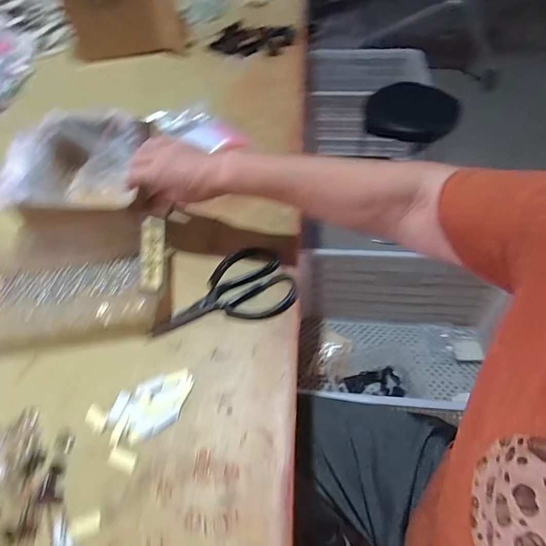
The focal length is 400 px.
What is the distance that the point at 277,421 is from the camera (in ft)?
1.313

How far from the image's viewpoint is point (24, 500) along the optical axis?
36.9cm

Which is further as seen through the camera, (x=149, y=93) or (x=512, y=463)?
(x=149, y=93)

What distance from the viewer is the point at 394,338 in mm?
1261

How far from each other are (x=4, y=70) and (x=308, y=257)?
832mm

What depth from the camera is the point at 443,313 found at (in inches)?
49.38

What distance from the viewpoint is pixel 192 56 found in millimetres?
959

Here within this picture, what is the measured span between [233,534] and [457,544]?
0.189 m

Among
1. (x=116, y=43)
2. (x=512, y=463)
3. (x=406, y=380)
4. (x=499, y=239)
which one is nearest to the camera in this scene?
(x=512, y=463)

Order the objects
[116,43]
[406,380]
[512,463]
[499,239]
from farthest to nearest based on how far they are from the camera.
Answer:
[406,380]
[116,43]
[499,239]
[512,463]

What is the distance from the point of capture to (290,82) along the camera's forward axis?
0.902 metres

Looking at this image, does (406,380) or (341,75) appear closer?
(406,380)

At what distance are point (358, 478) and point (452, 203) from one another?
40.1 cm

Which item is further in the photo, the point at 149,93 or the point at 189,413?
the point at 149,93

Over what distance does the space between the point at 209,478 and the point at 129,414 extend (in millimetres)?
107

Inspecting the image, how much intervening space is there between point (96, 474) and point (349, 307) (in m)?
0.990

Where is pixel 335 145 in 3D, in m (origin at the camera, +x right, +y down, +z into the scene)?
(0.294, -0.594, 1.881)

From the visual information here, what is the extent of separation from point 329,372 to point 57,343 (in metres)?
0.848

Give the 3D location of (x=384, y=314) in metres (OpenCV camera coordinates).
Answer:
(0.358, 0.132, 1.290)

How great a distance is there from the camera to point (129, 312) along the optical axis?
1.538 ft

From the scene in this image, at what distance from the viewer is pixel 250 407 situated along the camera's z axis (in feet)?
1.346

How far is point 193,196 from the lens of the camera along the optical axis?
50.1 centimetres

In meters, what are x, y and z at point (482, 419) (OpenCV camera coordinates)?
(0.176, 0.124, 0.339)
